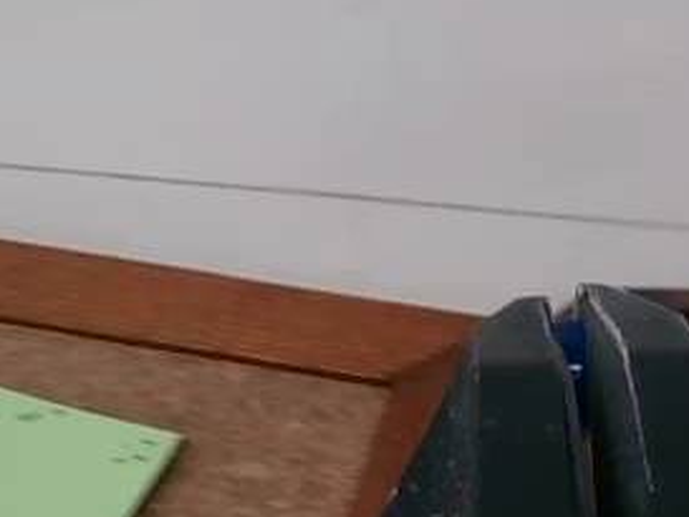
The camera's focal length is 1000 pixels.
Is the spot at pixel column 601, row 417 nearer the camera than the spot at pixel column 246, row 324 is? Write 1 for yes and 0 for no.
=> 1
How far does the camera sit from the spot at pixel column 150, row 301, in cm?
=> 18.9 centimeters
Give me the range from the camera to the spot at pixel column 79, row 371. Answer in cm.
=> 18.2 centimeters
